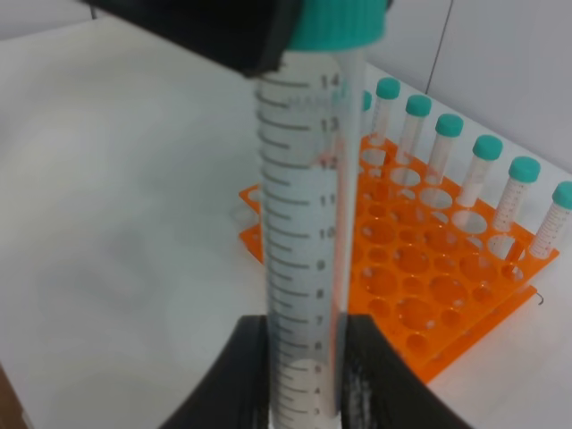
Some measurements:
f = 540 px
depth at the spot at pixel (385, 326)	37.4 cm
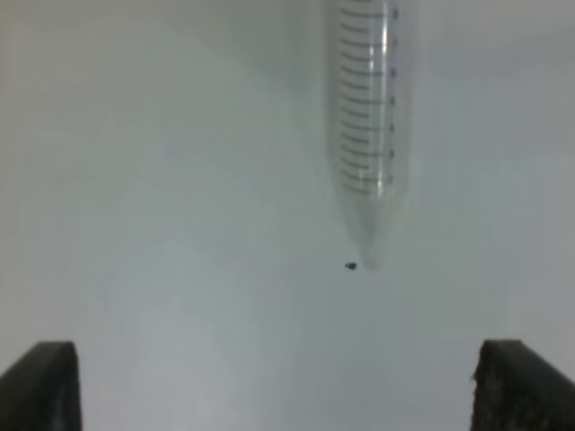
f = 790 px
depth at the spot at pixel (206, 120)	17.8 cm
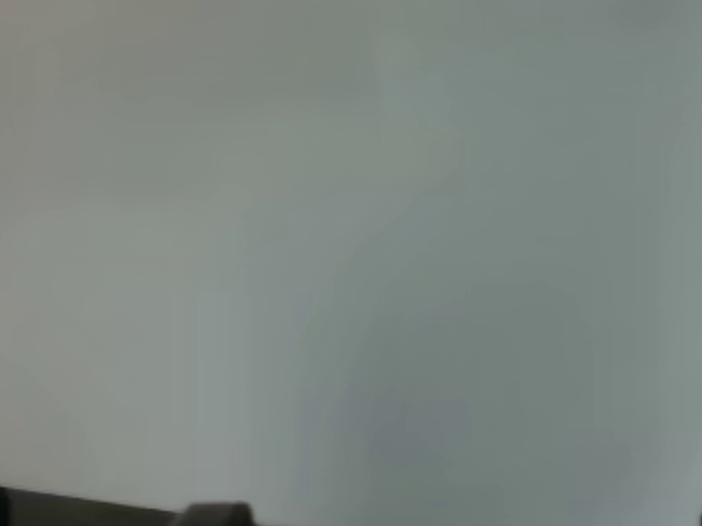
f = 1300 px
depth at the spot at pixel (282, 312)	30.4 cm
